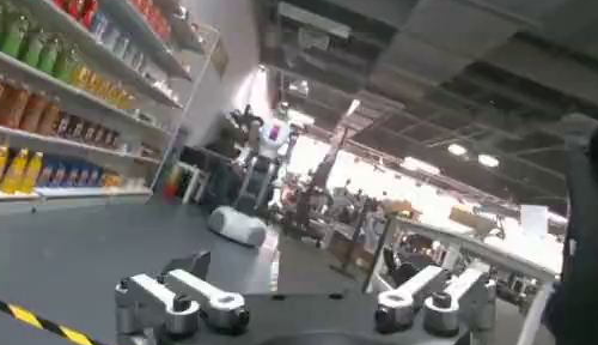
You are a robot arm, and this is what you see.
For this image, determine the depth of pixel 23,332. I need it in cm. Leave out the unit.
110
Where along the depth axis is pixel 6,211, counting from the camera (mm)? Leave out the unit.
2063
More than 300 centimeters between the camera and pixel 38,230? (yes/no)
no
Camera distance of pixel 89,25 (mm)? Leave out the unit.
2198
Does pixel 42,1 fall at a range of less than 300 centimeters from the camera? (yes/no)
yes
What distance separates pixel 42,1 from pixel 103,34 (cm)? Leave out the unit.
82
